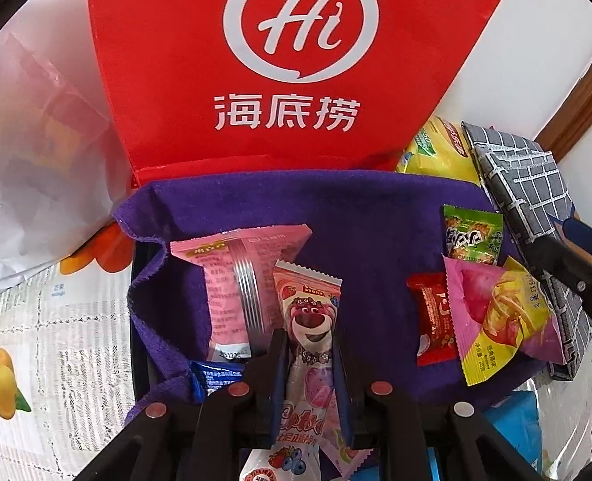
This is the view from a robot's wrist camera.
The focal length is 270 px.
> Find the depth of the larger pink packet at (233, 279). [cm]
12.7
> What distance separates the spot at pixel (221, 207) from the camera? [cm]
20.4
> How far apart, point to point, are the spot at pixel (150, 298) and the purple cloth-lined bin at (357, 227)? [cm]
16.8
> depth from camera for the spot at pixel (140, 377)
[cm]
11.7
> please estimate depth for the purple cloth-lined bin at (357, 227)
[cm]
22.6
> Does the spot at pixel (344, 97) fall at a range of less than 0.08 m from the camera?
No
